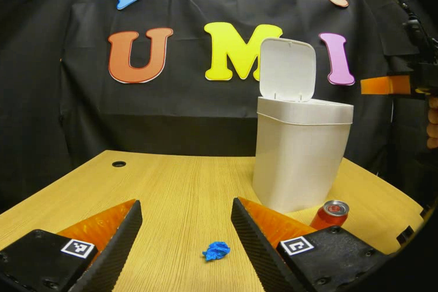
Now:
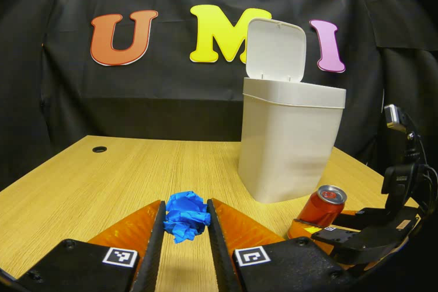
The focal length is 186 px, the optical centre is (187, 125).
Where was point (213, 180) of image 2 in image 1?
[229, 193]
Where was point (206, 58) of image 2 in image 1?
[221, 76]
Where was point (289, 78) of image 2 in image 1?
[300, 96]
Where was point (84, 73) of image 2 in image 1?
[102, 89]
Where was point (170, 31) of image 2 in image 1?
[185, 49]
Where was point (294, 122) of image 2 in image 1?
[304, 140]
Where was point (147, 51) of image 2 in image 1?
[164, 69]
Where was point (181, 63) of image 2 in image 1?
[197, 81]
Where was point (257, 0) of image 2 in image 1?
[268, 16]
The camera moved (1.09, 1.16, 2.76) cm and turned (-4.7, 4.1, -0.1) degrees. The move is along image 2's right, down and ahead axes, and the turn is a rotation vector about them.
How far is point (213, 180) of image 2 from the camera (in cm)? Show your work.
Same point in image 1: (229, 193)
Lens distortion: too large to triangulate
Depth by eye: about 43.4 cm
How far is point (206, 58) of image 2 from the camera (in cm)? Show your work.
Same point in image 1: (221, 76)
Lens distortion: too large to triangulate
Depth by eye: about 67.7 cm
